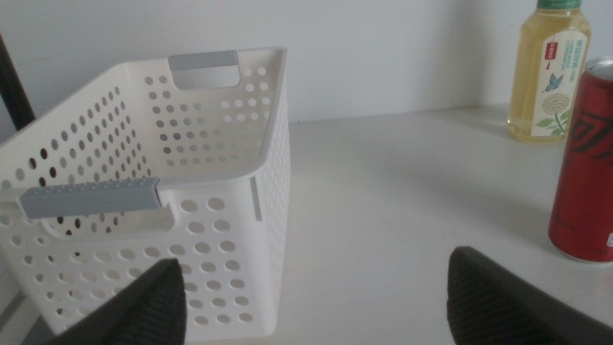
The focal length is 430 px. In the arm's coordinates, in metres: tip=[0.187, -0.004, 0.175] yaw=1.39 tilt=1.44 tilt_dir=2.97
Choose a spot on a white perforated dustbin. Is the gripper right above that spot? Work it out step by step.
White perforated dustbin: at (144, 192)
Going straight down, the gripper lands: below the image
Gap right in the image ~ -0.089 m
Gap up in the image ~ 0.104 m
Image right, in the arm's axes = (cos(yaw), sin(yaw)) = (cos(1.39), sin(1.39)) = (0.180, 0.984)
Image up, in the arm's axes = (-sin(yaw), cos(yaw)) = (-0.984, 0.180)
Move = gap right * image right + gap up * image up = -0.089 * (0.180, 0.984) + 0.104 * (-0.984, 0.180) = (-0.118, -0.069) m
New position = tip + move = (0.187, -0.004) + (-0.118, -0.069) = (0.069, -0.073) m
Length of the move = sqrt((-0.118)**2 + (-0.069)**2) = 0.137 m
Lined up (within 0.02 m)? 0.137 >= 0.02, so no
